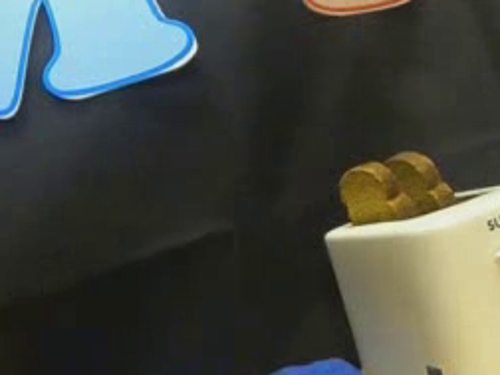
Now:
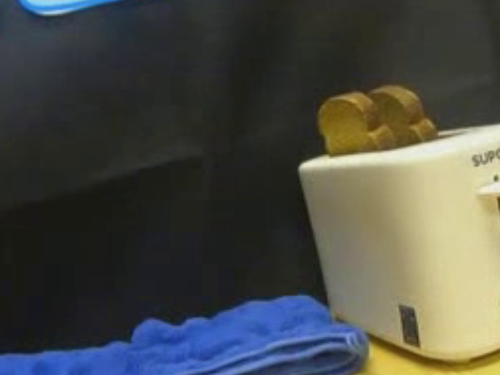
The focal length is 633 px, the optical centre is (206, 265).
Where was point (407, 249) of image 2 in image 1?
[431, 312]
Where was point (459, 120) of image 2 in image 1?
[475, 179]
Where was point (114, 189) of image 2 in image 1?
[149, 264]
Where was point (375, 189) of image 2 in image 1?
[397, 257]
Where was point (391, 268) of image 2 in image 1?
[417, 332]
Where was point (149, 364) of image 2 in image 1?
out of view
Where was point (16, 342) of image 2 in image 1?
out of view
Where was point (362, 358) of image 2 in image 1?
out of view
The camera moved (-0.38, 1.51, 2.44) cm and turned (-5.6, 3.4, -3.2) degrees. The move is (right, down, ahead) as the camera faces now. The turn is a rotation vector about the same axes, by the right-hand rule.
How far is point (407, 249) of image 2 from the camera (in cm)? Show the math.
Match in image 1: (431, 312)
Lens distortion: too large to triangulate
Depth ≈ 40.6 cm
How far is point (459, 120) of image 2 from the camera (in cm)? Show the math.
Match in image 1: (475, 179)
Lens distortion: too large to triangulate
Depth ≈ 65.8 cm
